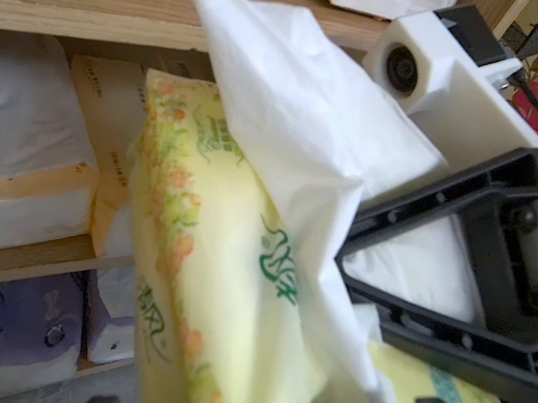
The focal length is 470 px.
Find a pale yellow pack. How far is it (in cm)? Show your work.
Position in the image: (108, 80)
Opposite edges: (106, 58), (129, 255)
Apparent size = √((129 − 106)² + (255 − 58)²) = 198 px
True size ≈ 12.6 cm
Distance from the camera = focal length × true size ÷ apparent size = 470 × 12.6 ÷ 198 = 29.9 cm
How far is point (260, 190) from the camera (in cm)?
13.0
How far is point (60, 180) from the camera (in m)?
0.239
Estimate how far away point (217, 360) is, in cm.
10.4
